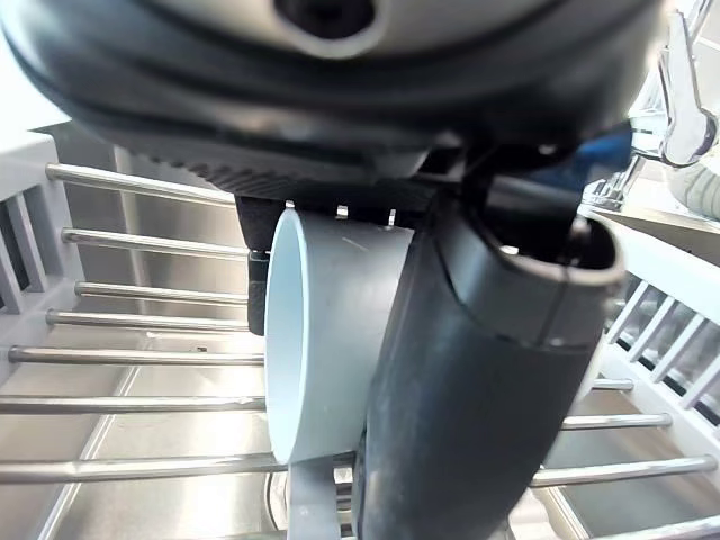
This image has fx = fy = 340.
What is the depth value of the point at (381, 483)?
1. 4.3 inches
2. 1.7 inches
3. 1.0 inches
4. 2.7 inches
4. 2.7 inches
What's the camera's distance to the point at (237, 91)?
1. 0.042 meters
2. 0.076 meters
1. 0.042 meters
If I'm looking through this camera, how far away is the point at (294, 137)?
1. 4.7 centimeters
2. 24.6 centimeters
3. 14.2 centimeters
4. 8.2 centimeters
1. 4.7 centimeters
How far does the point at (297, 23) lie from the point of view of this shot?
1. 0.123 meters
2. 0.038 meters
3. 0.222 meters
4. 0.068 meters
2. 0.038 meters
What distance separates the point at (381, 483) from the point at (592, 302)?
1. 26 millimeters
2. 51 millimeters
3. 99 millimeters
2. 51 millimeters
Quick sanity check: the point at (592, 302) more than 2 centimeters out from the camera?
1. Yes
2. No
1. Yes
